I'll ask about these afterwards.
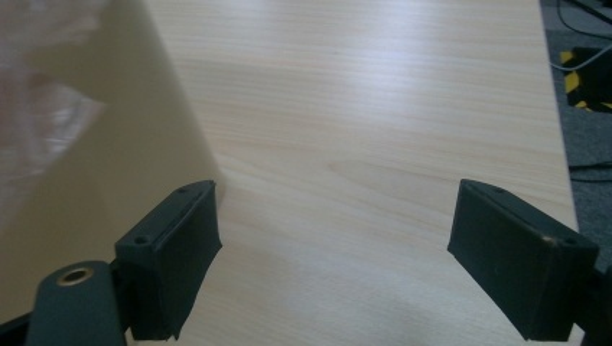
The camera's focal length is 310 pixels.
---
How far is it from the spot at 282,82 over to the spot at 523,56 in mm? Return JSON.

{"value_mm": 184}

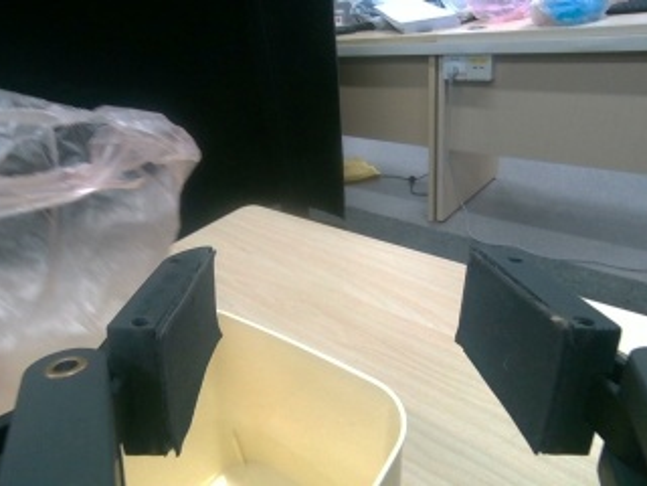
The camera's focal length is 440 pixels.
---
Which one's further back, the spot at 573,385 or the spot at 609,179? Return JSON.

{"value": "spot at 609,179"}

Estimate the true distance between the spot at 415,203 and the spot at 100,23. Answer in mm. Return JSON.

{"value_mm": 1558}

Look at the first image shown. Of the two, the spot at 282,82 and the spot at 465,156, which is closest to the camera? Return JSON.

{"value": "spot at 465,156"}

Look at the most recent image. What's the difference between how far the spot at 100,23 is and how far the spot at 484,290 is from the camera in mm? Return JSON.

{"value_mm": 798}

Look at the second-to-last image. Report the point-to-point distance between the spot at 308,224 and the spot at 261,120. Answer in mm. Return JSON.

{"value_mm": 91}

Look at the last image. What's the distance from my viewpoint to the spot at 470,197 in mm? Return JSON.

{"value_mm": 2093}

